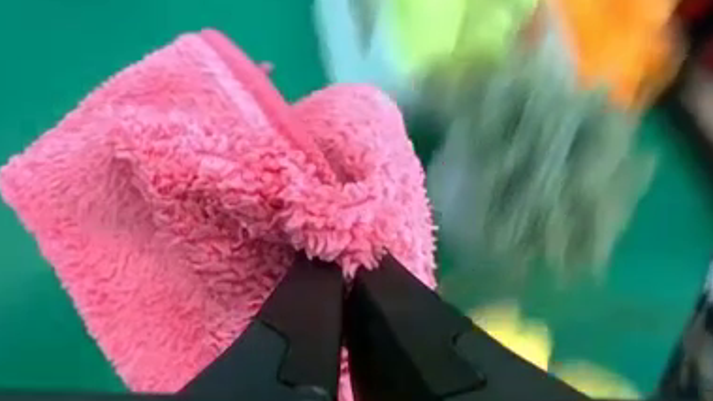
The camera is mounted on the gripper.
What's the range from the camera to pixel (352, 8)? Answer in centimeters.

About 43.4 cm.

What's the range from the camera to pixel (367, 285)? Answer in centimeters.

About 8.7 cm.

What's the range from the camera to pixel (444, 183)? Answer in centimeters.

About 45.3 cm.

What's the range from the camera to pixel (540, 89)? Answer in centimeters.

About 39.3 cm.

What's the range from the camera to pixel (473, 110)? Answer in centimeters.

About 41.2 cm.

